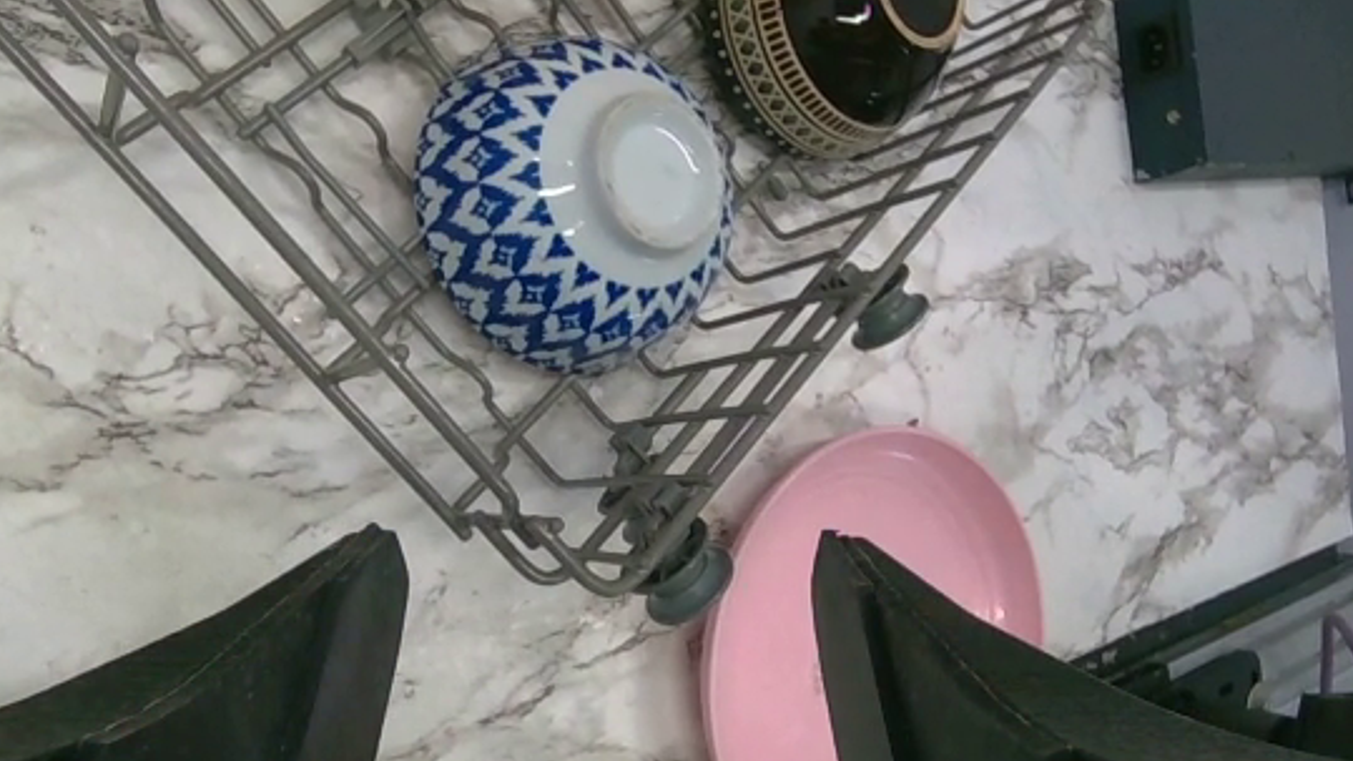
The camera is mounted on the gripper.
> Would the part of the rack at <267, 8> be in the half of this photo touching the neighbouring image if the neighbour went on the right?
no
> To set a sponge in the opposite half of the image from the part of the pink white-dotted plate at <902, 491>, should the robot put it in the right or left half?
left
